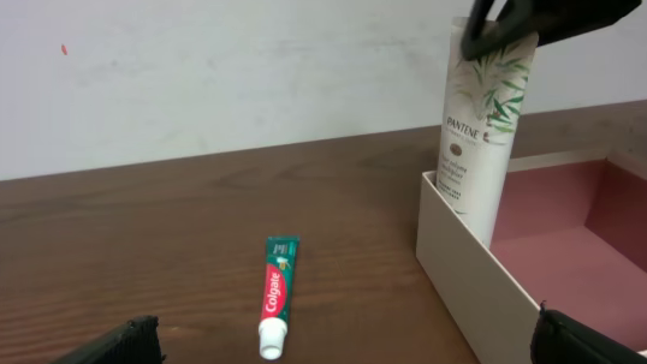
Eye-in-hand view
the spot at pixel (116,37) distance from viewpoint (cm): 51.5
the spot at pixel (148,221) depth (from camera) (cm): 45.9
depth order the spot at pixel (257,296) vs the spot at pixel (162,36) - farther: spot at pixel (162,36)
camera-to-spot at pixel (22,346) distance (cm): 31.1
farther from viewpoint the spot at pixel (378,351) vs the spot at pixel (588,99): spot at pixel (588,99)
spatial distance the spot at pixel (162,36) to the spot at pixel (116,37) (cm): 5.7
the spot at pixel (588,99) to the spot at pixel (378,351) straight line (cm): 66.0
